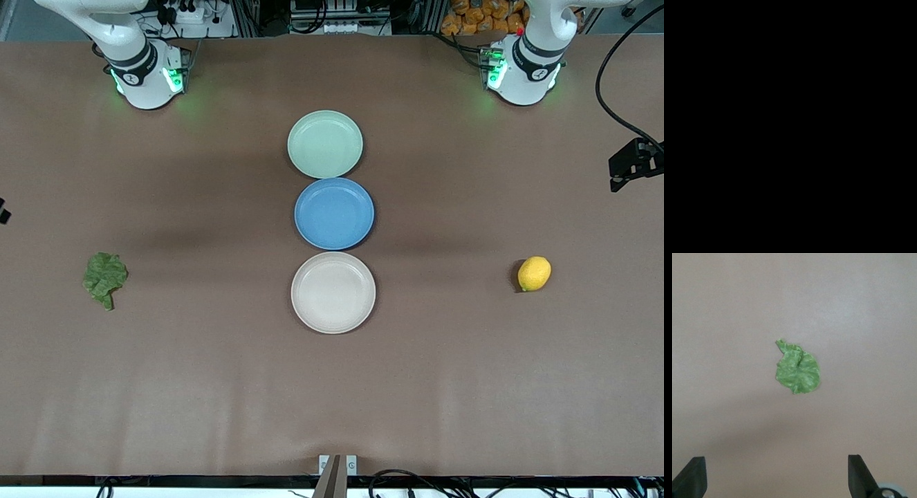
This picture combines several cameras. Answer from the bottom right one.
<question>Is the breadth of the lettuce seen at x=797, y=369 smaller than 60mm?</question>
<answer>no</answer>
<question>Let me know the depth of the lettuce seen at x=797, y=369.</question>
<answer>593mm</answer>
